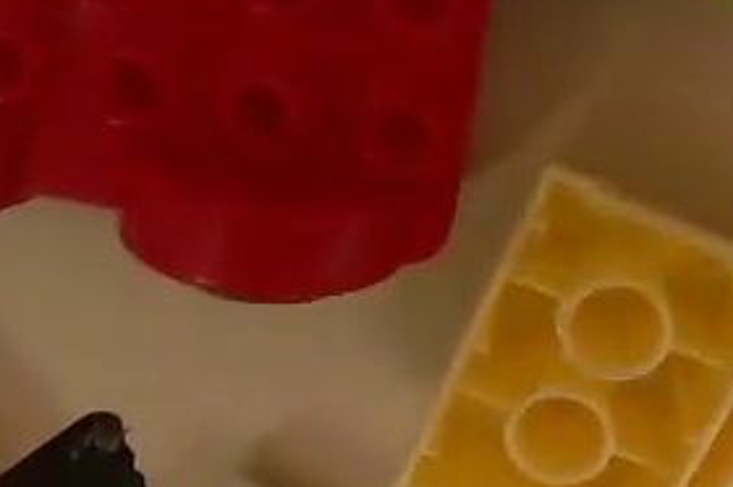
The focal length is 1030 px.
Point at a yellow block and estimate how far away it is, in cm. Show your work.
Pixel: (621, 331)
Edge pixels: (475, 324), (714, 437)
Apparent span = √((714 − 475)² + (437 − 324)²) = 264 px
True span ≈ 3.2 cm
Depth = focal length × true span / apparent span = 1030 × 3.2 / 264 = 12.5 cm
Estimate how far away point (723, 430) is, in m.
0.127
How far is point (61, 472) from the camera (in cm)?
7.8
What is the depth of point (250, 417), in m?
0.157
